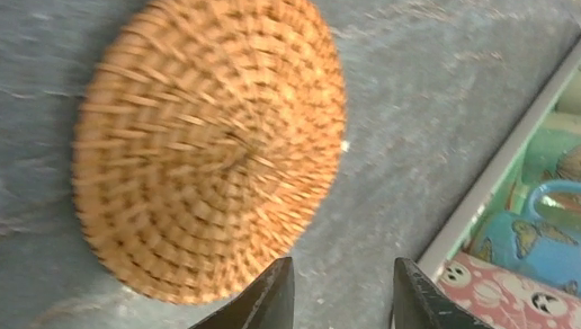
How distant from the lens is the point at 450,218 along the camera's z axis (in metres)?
0.318

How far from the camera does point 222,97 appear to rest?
0.451 feet

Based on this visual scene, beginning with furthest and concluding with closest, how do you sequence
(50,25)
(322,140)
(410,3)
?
(410,3) → (322,140) → (50,25)

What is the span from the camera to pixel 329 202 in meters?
0.203

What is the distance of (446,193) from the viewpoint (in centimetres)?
30.6

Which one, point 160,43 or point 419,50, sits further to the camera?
point 419,50

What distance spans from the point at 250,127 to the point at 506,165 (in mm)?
254

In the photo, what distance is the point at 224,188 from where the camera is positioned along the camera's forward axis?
0.478 feet

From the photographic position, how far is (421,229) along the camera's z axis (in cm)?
29.2

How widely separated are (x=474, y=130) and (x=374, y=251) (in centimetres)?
12.2

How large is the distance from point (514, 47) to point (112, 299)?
304 millimetres

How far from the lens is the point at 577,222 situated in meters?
0.365

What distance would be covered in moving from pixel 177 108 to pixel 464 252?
0.853 feet

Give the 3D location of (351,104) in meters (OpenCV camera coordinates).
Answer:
(0.025, -0.024, 0.195)

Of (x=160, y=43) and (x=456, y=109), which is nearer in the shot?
(x=160, y=43)

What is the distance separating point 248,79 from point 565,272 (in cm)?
28.9

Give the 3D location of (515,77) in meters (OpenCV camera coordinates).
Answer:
(0.167, -0.065, 0.351)

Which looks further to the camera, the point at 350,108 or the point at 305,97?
the point at 350,108

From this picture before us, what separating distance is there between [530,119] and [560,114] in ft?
0.248

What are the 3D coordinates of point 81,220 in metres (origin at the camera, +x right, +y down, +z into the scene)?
(-0.049, 0.013, 0.120)

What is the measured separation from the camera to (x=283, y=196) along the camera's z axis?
168mm

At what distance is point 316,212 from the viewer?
19.8 centimetres

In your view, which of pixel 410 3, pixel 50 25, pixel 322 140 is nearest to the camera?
pixel 50 25
